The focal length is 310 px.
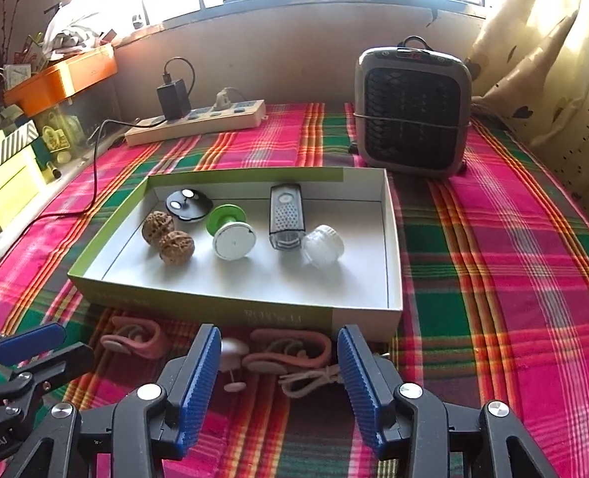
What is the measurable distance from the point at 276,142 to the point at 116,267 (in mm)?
260

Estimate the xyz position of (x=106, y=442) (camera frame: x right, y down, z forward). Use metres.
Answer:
(-0.049, 0.054, 0.057)

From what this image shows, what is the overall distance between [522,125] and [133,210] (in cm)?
62.8

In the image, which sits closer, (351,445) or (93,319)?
(351,445)

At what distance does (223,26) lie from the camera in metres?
0.491

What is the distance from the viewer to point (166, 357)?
0.582 feet

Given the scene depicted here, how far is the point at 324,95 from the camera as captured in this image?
55.0 centimetres

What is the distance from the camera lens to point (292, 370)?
15.6cm

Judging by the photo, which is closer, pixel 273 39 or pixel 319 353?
pixel 319 353

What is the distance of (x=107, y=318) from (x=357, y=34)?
1.885 feet

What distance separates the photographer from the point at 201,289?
8.59 inches

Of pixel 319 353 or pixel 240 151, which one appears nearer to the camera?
pixel 319 353

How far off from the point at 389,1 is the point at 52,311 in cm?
66.4

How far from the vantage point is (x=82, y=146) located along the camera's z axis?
0.518 meters

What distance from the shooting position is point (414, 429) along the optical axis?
0.061 m

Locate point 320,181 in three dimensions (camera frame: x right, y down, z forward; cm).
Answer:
(2.4, -5.1, 27.1)

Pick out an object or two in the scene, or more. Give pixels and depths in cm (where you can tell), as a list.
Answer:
- thin cord (309, 377)
- white knob (232, 352): 15.5 cm

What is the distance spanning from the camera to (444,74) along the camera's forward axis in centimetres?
22.6
